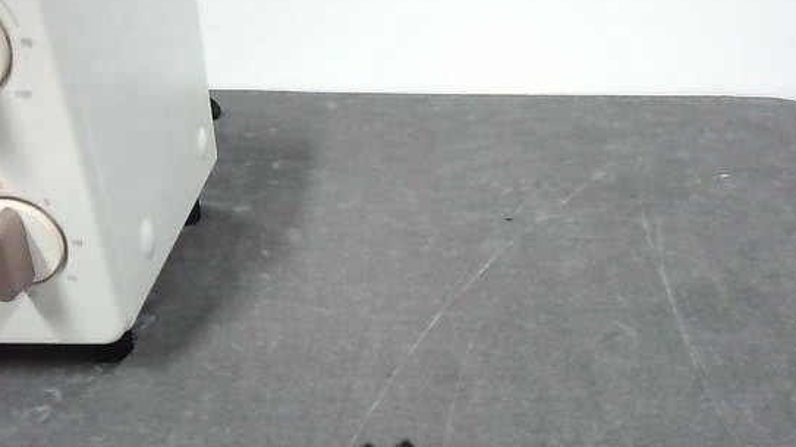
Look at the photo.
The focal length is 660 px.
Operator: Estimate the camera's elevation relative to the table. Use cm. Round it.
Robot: 21 centimeters
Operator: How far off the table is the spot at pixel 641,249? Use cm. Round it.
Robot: 0 centimeters
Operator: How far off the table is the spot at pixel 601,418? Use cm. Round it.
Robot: 0 centimeters
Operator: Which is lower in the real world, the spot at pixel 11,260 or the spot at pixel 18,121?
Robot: The spot at pixel 11,260
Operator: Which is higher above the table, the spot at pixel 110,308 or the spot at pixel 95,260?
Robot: The spot at pixel 95,260
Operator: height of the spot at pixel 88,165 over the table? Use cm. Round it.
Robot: 11 centimeters
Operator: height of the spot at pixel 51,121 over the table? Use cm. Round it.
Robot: 13 centimeters
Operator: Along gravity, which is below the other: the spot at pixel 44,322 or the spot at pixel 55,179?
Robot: The spot at pixel 44,322
